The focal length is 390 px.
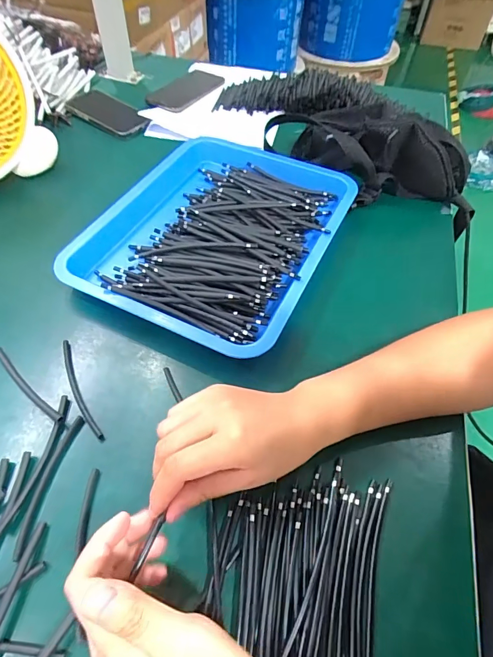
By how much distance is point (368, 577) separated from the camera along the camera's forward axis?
0.284m

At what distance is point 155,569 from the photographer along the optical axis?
262 millimetres

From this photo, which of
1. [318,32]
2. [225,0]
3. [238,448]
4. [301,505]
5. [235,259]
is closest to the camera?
[238,448]

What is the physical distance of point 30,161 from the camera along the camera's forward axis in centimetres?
55.6

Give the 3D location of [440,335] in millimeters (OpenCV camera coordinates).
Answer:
(175, 7, 355)

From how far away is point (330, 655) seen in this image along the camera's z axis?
0.840ft

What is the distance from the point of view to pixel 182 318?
1.302 feet

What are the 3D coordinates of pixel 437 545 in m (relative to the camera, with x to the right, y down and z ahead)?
(0.146, 0.166, 0.300)

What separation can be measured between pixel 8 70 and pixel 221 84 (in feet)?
1.293

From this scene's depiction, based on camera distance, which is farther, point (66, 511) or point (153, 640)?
point (66, 511)

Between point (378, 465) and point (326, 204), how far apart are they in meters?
0.351

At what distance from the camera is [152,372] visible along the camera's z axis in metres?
0.384

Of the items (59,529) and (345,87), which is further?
(345,87)

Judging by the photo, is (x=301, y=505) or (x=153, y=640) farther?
(x=301, y=505)

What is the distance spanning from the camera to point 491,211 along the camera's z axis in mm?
1729

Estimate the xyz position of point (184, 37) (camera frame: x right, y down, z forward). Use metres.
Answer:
(-0.254, -1.195, 1.612)

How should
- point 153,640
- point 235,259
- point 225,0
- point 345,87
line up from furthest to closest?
1. point 225,0
2. point 345,87
3. point 235,259
4. point 153,640

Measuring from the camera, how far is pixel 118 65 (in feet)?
2.478

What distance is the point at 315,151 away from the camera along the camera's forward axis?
0.590 metres

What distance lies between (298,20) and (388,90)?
1.453 m

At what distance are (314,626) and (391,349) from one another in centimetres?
22.4

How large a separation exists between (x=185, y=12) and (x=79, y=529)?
1.832 metres

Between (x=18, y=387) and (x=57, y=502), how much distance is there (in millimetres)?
120
